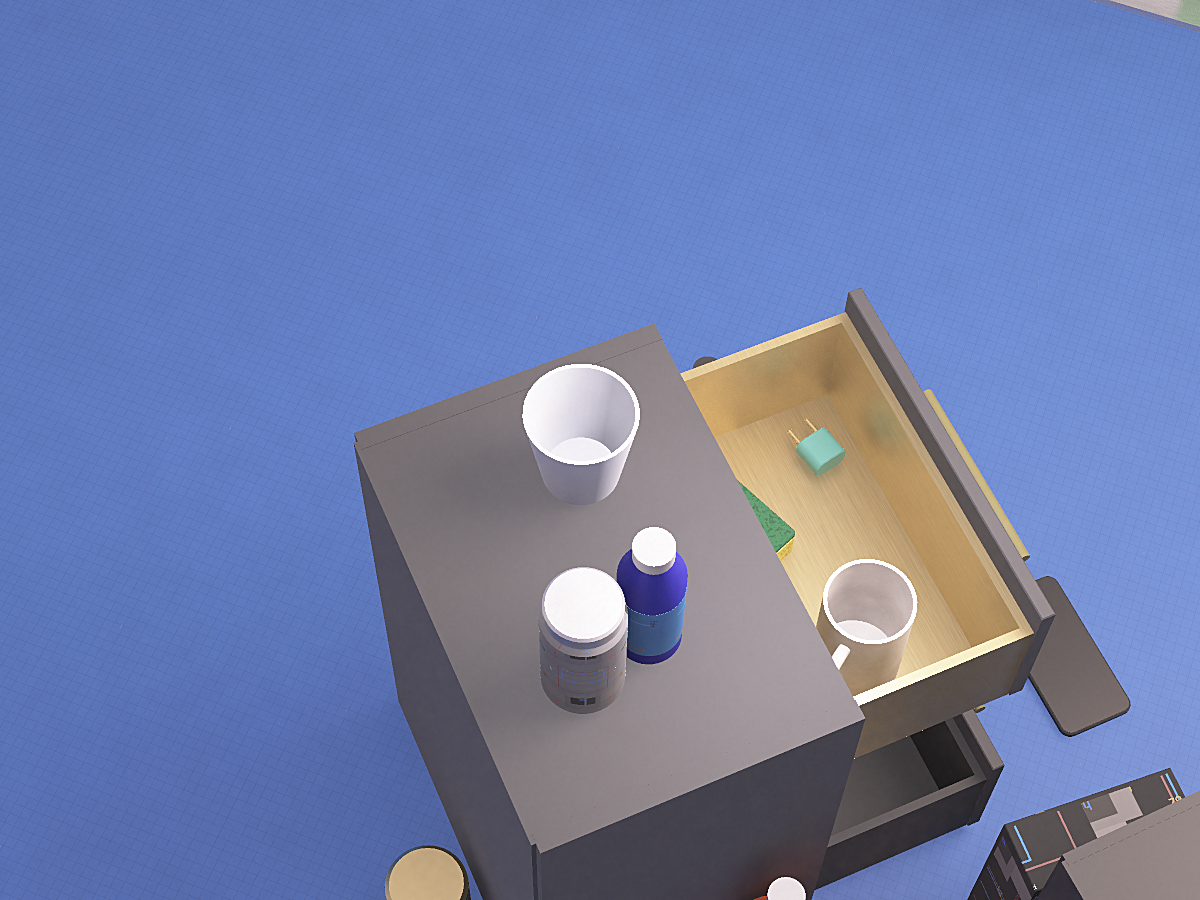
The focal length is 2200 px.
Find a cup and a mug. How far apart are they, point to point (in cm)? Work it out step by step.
Cup: at (581, 430), depth ≈ 169.8 cm
Mug: at (867, 615), depth ≈ 179.5 cm
Gap in the image plane ≈ 27.6 cm
Depth gap = 179.5 − 169.8 = 9.7 cm
Distance = √(gap in the image plane² + depth gap²) = √(27.6² + 9.7²) = 29.3 cm
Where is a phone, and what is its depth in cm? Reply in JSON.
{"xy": [1074, 671], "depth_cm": 216.0}
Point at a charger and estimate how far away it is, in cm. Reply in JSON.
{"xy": [818, 449], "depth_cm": 186.8}
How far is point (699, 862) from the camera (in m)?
1.720
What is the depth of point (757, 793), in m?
1.637
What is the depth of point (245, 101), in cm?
250.7
